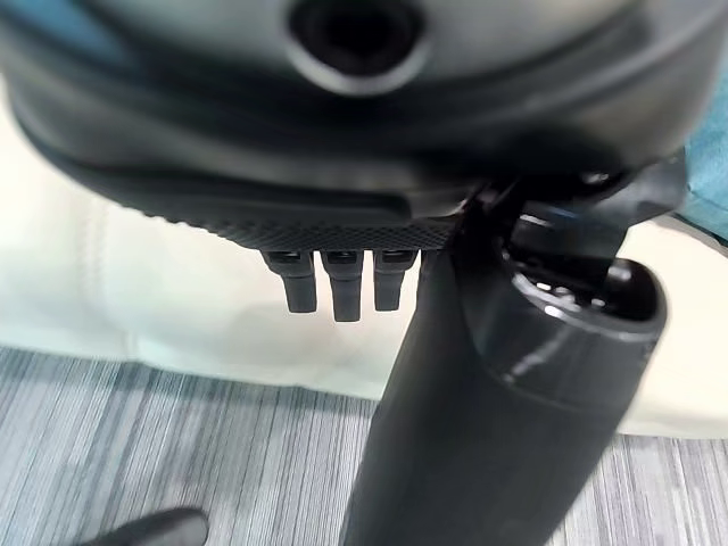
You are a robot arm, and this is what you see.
The spot at pixel x=383, y=462 lies at roughly nine centimetres from the camera.
Between the spot at pixel x=168, y=478 and the spot at pixel x=545, y=512, the one that lies farther from the camera is the spot at pixel x=168, y=478.
The estimated distance from the spot at pixel x=545, y=512 to the spot at pixel x=397, y=445 is three centimetres.
